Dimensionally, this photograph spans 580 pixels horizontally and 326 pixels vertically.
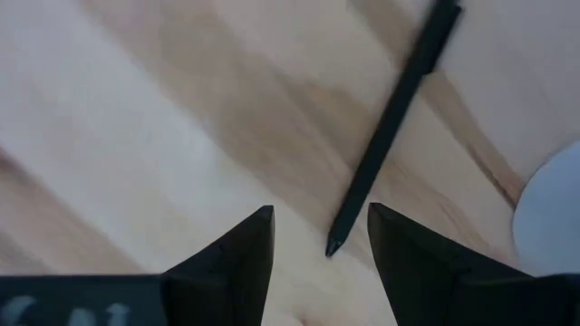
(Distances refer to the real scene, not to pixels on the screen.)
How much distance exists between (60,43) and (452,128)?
196mm

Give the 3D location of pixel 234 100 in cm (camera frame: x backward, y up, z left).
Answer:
(-14.5, 3.2, 2.9)

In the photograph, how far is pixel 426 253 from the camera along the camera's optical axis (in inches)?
2.68

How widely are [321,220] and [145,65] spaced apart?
0.119 m

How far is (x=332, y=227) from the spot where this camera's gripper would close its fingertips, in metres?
0.053

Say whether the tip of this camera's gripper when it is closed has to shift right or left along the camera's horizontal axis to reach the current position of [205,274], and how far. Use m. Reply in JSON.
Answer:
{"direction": "left", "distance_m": 0.028}

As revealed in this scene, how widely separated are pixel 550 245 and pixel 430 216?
0.064 metres

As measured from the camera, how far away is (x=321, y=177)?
0.154m

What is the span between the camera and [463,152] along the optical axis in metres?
0.147

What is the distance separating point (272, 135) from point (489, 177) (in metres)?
0.114

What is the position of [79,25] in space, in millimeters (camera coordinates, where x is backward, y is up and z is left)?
(-139, 67, 102)

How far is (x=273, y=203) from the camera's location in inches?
6.23

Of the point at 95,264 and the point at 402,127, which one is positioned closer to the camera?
the point at 402,127

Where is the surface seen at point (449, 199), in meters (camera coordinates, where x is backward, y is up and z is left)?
(-0.154, -0.018, -0.082)

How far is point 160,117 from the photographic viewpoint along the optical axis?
0.149 metres

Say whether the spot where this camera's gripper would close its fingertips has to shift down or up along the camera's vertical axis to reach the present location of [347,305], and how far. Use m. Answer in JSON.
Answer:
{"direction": "down", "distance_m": 0.064}

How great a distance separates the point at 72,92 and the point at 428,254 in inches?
6.82

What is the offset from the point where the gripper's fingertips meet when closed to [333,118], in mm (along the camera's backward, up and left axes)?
(-36, 43, -10)

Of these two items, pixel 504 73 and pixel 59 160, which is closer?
pixel 504 73

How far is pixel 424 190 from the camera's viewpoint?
15.3 centimetres

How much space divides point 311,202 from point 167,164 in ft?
0.259

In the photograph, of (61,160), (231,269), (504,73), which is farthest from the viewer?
(61,160)

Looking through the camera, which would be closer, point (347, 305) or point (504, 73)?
point (504, 73)

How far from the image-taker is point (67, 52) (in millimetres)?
142

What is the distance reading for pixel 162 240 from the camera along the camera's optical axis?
0.167 meters

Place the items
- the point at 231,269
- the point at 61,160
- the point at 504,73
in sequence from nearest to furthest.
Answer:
the point at 231,269, the point at 504,73, the point at 61,160

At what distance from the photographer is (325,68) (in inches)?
5.48
